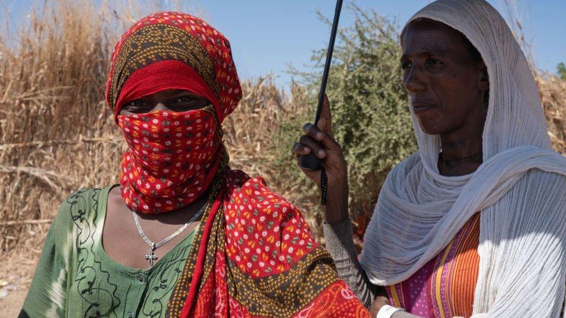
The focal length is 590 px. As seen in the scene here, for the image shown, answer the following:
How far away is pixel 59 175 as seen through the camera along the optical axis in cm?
808

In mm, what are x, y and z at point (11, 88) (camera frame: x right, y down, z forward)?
(-3694, -962, 8008)

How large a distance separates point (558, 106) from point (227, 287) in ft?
20.3

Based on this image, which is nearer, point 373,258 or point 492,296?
point 492,296

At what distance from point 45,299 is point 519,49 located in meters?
2.21

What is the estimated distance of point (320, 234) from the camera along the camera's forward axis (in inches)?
297

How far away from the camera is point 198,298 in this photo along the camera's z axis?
6.81ft

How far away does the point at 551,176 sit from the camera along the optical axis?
7.66 ft

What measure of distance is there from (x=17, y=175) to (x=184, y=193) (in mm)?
6630

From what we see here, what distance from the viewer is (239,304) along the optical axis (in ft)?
6.91

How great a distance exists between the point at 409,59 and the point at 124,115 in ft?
4.30

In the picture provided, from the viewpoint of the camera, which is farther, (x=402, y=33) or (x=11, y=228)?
(x=11, y=228)

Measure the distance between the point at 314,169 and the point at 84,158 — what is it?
6232 mm

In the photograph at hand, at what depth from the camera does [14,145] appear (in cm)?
809

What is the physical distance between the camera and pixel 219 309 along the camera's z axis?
6.85 ft

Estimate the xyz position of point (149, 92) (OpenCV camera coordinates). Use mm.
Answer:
(-472, -235, 2078)

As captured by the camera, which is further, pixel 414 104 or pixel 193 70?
pixel 414 104

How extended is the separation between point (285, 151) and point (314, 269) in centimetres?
515

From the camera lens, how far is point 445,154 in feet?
9.04

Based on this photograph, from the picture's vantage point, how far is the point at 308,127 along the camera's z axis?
8.52 feet

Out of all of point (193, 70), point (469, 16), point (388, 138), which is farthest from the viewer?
point (388, 138)

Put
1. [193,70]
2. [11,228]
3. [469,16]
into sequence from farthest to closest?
[11,228], [469,16], [193,70]

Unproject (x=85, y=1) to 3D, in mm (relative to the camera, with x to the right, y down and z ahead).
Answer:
(-2874, -2296, 8570)
